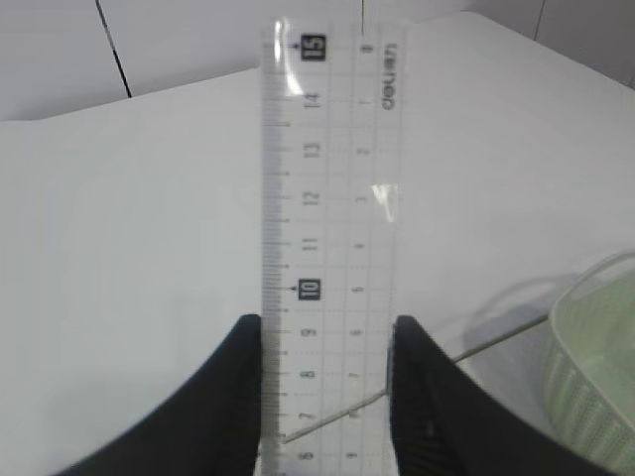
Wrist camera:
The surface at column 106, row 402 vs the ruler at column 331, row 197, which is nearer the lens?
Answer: The ruler at column 331, row 197
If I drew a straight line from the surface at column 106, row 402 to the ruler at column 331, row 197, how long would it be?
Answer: 34 cm
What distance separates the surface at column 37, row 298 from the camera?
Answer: 45 cm
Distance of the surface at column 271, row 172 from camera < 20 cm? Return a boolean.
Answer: True
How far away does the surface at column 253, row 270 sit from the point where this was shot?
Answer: 46 cm
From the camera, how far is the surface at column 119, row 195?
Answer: 55 cm
